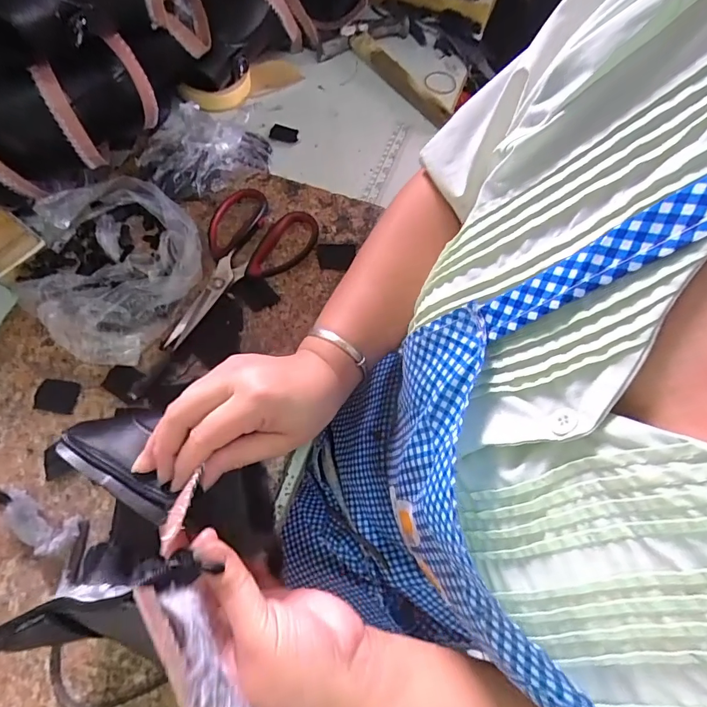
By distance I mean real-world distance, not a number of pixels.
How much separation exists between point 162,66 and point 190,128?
65 mm

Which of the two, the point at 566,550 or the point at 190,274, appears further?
the point at 190,274

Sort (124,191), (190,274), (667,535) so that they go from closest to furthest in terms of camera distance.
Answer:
(667,535), (190,274), (124,191)

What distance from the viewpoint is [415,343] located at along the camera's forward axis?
0.262m

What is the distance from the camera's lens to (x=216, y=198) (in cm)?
44.9

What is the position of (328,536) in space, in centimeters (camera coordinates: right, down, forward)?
(-2.7, 19.7, 45.2)

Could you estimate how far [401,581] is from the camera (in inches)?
15.16

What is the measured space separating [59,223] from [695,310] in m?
0.505

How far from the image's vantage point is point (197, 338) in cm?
38.6

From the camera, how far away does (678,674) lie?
0.149m

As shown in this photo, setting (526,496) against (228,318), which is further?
(228,318)

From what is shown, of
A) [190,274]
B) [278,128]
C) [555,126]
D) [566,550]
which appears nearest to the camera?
[566,550]

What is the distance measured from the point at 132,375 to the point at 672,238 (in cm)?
38.8

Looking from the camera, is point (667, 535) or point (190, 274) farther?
point (190, 274)

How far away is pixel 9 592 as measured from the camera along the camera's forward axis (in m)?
0.314

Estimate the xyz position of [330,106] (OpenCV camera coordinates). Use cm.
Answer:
(-3.1, -33.2, 56.5)

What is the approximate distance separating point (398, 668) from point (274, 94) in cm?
62.3

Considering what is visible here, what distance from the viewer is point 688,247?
156 millimetres

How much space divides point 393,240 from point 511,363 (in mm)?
160

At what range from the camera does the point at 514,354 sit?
0.679 ft

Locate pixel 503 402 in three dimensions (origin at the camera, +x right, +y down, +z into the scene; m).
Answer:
(0.074, 0.024, 0.206)

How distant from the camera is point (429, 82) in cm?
57.5

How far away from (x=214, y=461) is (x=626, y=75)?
0.293 m
